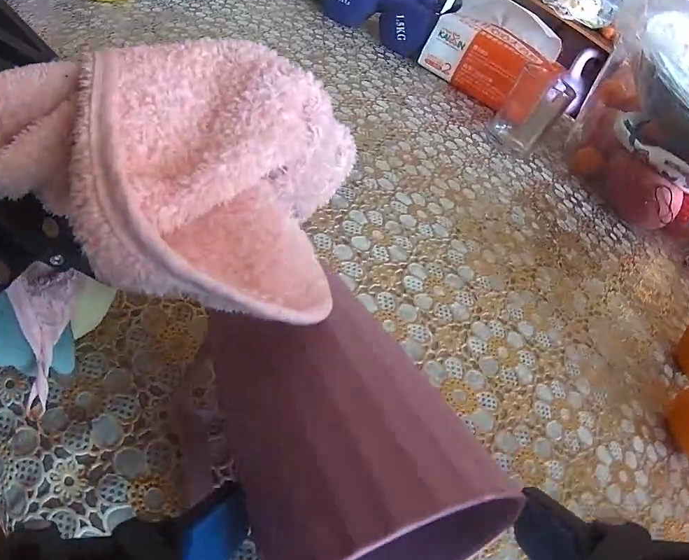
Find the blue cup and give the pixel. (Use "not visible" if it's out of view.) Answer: not visible
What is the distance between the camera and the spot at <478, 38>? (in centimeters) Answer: Roughly 47.4 cm
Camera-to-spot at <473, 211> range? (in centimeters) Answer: Roughly 35.9 cm
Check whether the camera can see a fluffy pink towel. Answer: Yes
